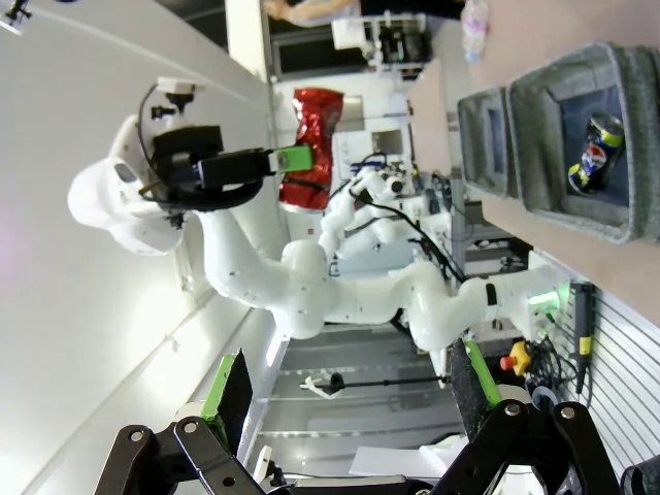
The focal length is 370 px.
[request] the depth at pixel 609,311?
[1] 0.95 m
[2] 0.61 m
[3] 1.49 m
[4] 0.39 m
[reply] [2]
[request] pixel 81,362 vs pixel 409,463, which is further away
[1] pixel 81,362
[2] pixel 409,463
[reply] [1]
[request] Can you tell me which is farther away, pixel 51,134 or pixel 285,414?
[1] pixel 285,414
[2] pixel 51,134
[reply] [1]
[request] What's the camera depth reading for pixel 431,219?
[1] 2.07 m
[2] 1.11 m
[3] 0.60 m
[reply] [1]
[request] How long would a straight line from pixel 81,362 to pixel 431,219 be?
[1] 2.93 m
[2] 2.05 m
[reply] [2]
[request] distance pixel 409,463 and pixel 285,414
[1] 3.09 m
[2] 0.90 m
[3] 1.67 m
[reply] [1]
[request] Give me the direct distance from pixel 151,73 to pixel 609,311.
[1] 3.04 m
[2] 6.17 m
[reply] [1]
[request] Give the depth of pixel 151,73 relative to the camera.
[1] 5.15 m
[2] 10.95 m
[3] 23.28 m
[4] 2.42 m
[reply] [4]
